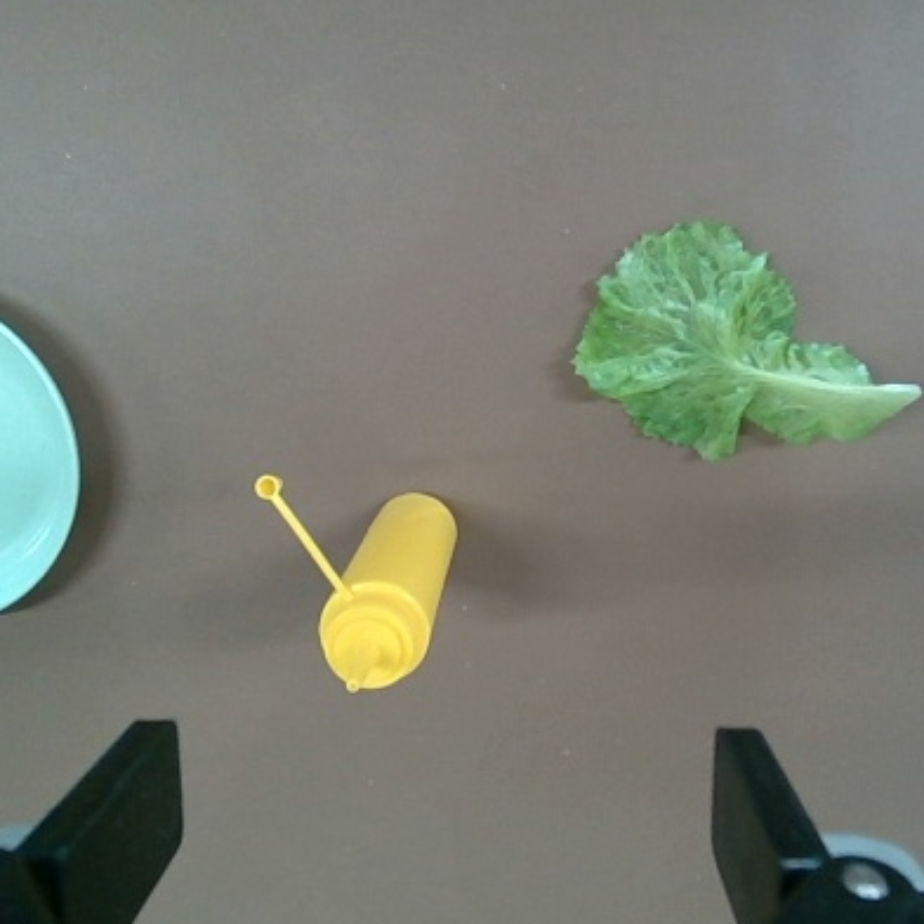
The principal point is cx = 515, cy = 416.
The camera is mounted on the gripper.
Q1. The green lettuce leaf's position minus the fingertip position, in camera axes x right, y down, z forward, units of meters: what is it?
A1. [0.103, -0.099, 0.320]

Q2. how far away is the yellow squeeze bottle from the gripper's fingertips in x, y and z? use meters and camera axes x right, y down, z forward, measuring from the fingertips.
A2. [-0.044, 0.018, 0.221]

